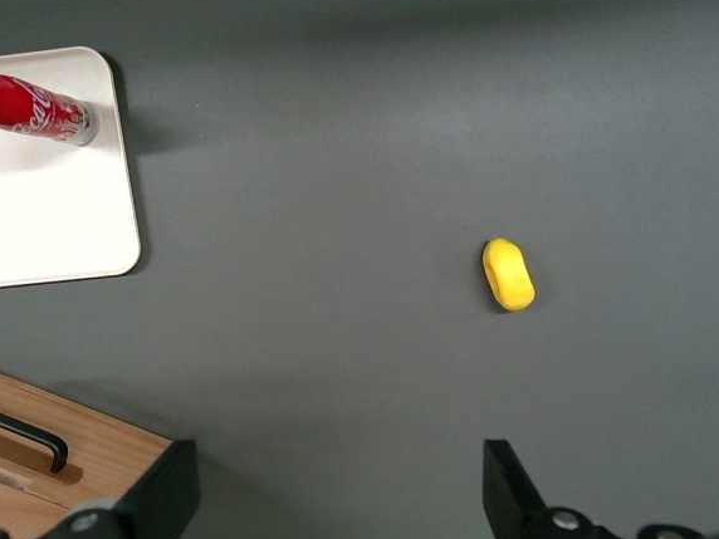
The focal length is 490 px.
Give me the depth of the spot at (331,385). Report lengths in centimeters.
approximately 59.8 centimeters
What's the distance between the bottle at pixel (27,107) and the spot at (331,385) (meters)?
approximately 0.431 meters
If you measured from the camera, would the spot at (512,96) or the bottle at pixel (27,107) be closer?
the bottle at pixel (27,107)
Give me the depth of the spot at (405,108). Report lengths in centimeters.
approximately 56.0 centimeters
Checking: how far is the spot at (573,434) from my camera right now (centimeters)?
approximately 59.4 centimeters
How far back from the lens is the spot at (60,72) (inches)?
approximately 22.4 inches
